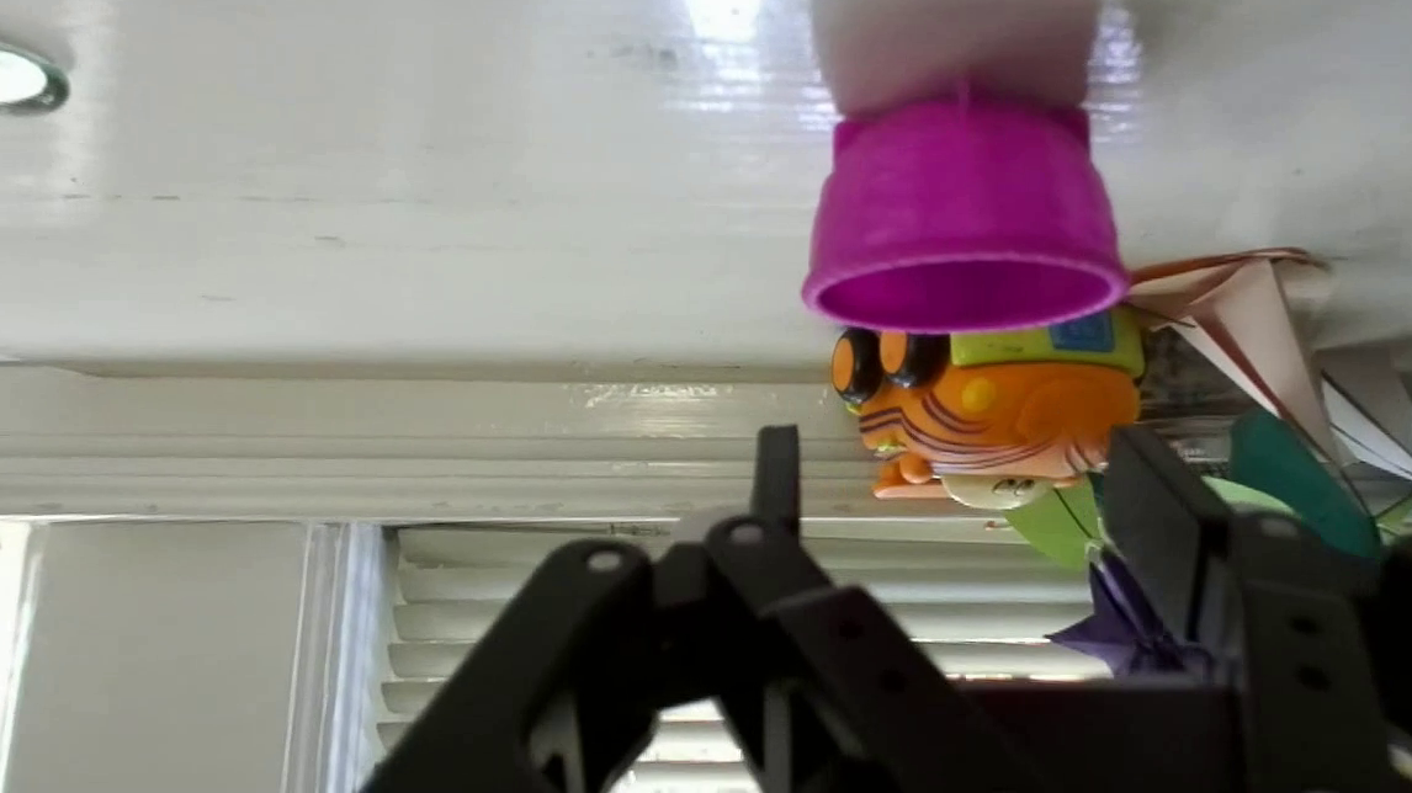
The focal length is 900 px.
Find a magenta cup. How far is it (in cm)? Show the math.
Location: (966, 203)
Edges: (815, 219), (1106, 194)
Span in the image = sqrt((1106 - 815)**2 + (219 - 194)**2) = 292 px
Physical span ~ 5.0 cm
Distance = focal length * physical span / span in the image = 900 * 5.0 / 292 = 15.4 cm
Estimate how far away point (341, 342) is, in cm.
38.0
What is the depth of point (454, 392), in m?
0.454
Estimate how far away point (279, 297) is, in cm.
30.6
